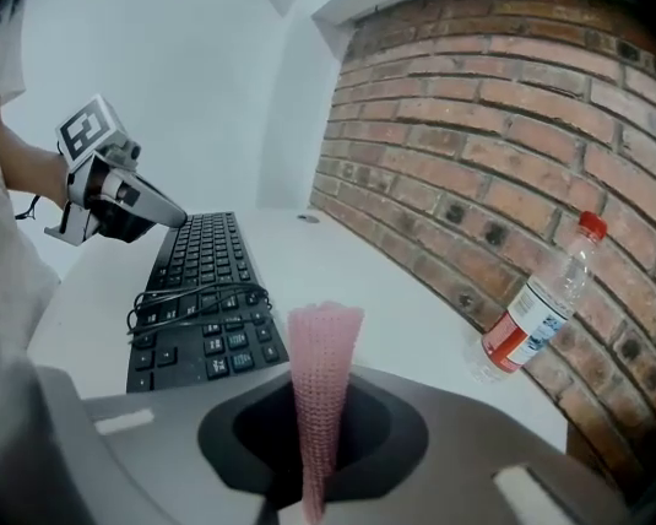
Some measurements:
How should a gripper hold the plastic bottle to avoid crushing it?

Gently, around its middle

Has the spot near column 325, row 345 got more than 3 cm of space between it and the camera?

yes

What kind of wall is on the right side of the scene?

It is a brick wall.

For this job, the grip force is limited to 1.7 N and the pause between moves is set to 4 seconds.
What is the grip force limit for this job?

The grip force limit is 1.7 N.

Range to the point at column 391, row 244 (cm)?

approx. 41.4 cm

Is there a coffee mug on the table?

No, there is no coffee mug on the table.

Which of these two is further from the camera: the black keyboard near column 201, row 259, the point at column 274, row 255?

the point at column 274, row 255

